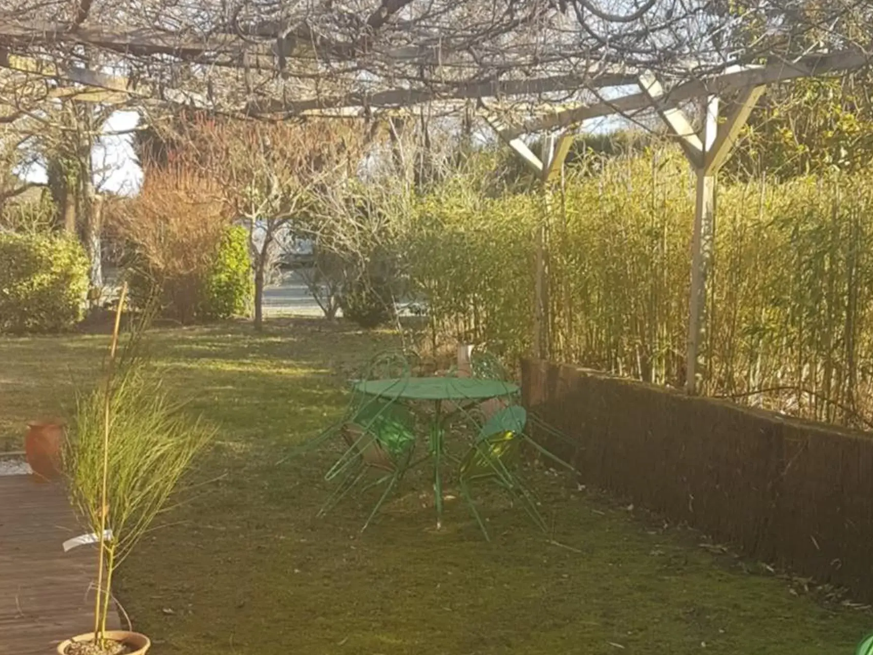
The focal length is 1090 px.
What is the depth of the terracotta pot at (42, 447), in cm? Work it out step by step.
Endpoints: (45, 421), (45, 480)
Real size ≈ 34.1 cm
Size in pixels = 480 - 421 = 59 px
Distance = focal length * real size / size in pixels = 1090 * 34.1 / 59 = 630.0 cm
